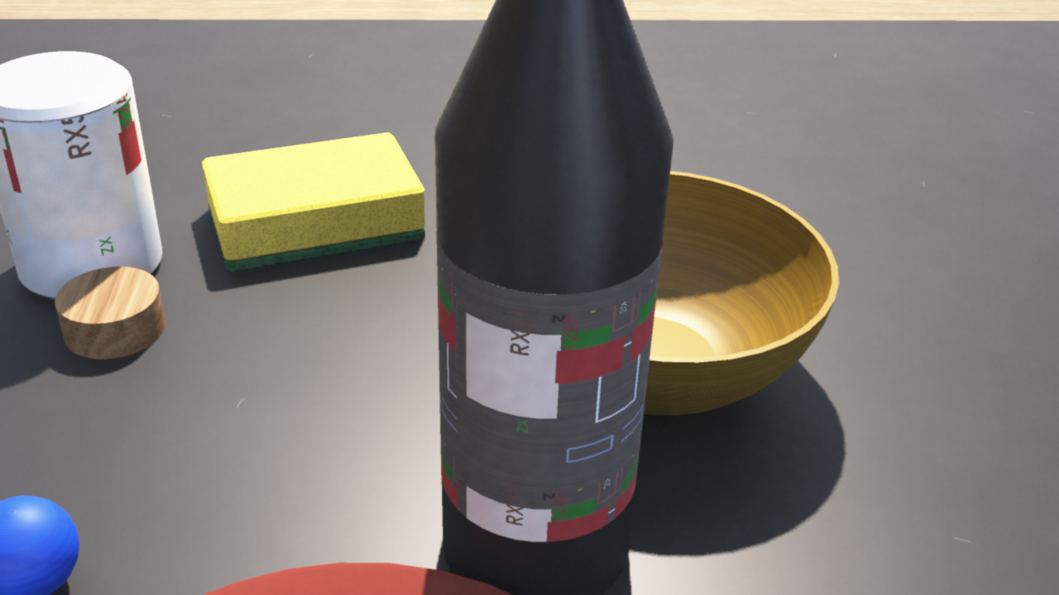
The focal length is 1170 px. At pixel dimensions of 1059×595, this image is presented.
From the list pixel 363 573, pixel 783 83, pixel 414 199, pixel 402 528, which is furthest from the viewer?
pixel 783 83

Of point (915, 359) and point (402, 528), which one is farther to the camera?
point (915, 359)

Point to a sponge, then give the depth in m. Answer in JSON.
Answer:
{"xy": [313, 201], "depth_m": 0.633}

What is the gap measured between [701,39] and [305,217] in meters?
0.413

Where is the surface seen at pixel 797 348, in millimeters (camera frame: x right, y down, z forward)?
(115, 22, 503)

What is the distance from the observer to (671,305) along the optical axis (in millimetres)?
610

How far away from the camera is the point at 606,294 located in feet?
1.211

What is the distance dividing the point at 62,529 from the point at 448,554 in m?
0.145

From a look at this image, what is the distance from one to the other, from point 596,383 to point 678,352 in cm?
19.8

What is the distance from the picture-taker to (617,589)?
0.462 metres

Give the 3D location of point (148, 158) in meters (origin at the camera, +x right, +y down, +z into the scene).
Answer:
(-0.238, -0.087, 0.735)

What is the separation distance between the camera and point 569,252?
14.00 inches

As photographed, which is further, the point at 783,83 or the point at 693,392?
the point at 783,83

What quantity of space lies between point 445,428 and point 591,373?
0.229ft

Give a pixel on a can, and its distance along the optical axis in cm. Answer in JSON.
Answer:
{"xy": [73, 170], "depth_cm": 56.2}

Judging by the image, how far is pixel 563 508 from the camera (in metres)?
0.419

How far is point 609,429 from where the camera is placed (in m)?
0.406

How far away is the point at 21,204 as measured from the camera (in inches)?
22.51

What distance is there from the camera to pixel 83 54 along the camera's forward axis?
595 millimetres
